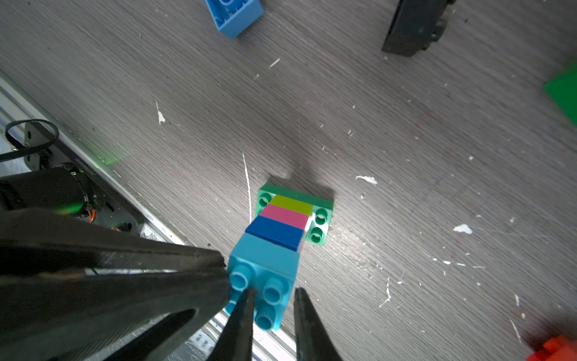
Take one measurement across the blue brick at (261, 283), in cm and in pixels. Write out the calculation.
True size ≈ 3.0 cm
Edge pixels: (228, 272), (291, 293)
Apparent size = √((291 − 228)² + (293 − 272)²) = 66 px
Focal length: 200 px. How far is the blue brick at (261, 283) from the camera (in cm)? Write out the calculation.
Distance from the camera = focal length × true size / apparent size = 200 × 3.0 / 66 = 9.1 cm
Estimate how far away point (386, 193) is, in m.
0.158
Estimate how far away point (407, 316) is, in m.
0.179
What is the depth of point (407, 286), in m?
0.172
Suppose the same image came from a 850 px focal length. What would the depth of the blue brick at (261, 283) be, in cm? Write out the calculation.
Distance from the camera = focal length × true size / apparent size = 850 × 3.0 / 66 = 38.6 cm
